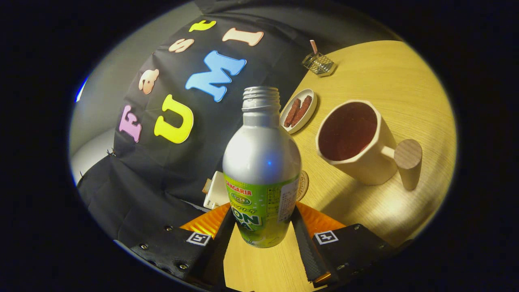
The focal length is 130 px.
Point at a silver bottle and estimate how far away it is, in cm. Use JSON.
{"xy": [261, 162], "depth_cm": 8.0}
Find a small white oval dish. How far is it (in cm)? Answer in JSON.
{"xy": [299, 110], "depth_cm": 43.2}
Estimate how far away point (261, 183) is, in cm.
8.1
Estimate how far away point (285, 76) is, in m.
0.645
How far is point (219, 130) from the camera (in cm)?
71.6
